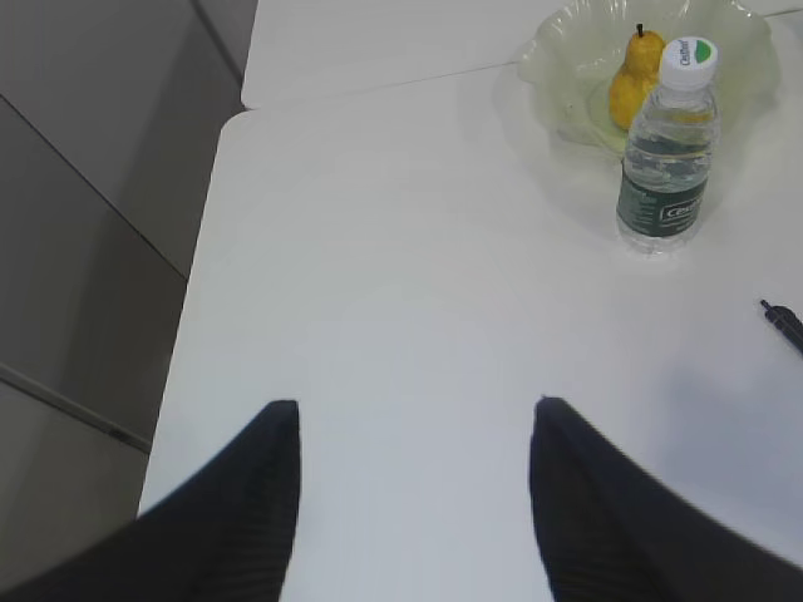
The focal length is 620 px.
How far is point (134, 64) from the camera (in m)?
1.129
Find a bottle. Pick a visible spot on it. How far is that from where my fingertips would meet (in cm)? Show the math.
Where the fingertips would meet: at (414, 443), depth: about 12.0 cm
Bottle: at (673, 137), depth: about 40.7 cm
Forward = object depth - fingertip depth = 40.7 - 12.0 = 28.7 cm
Right of the fingertips: about 17.5 cm
Down from the fingertips: about -12.6 cm
Straight-line distance = sqrt(forward^2 + right^2 + down^2) = sqrt(28.7^2 + 17.5^2 + (-12.6)^2) = 35.9 cm
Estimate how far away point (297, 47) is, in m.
0.770
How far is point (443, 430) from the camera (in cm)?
46.4
